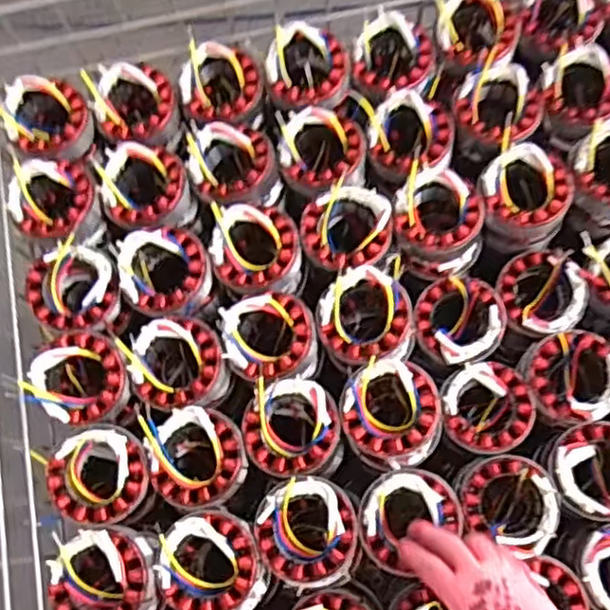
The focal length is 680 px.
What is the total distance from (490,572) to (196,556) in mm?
284

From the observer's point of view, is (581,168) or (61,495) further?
(581,168)

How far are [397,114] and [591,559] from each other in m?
0.464

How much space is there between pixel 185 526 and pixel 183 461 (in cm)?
10.2

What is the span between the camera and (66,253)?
650 mm

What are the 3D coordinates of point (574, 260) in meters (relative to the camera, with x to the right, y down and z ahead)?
(0.268, -0.045, 0.676)

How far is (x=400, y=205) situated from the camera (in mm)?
662

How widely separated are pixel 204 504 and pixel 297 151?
0.356 m

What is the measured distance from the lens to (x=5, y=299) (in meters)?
0.619

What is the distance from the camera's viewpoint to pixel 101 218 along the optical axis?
690 millimetres

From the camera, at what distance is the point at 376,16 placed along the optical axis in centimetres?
70.7

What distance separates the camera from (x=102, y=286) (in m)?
0.651

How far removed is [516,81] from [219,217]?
32.3 cm

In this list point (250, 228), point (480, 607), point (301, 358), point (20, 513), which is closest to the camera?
point (480, 607)

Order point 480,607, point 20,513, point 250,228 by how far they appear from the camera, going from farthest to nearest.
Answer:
point 250,228
point 20,513
point 480,607

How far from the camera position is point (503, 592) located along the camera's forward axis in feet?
1.573

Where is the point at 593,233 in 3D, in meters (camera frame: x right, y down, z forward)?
(0.289, -0.071, 0.682)

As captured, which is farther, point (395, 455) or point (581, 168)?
point (581, 168)

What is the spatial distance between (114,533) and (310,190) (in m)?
0.370

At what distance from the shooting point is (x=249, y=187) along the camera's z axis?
2.192ft

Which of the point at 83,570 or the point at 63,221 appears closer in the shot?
the point at 83,570

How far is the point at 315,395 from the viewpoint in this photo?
59.4cm

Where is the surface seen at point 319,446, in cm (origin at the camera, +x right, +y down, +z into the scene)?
(1.3, 12.4, 59.2)
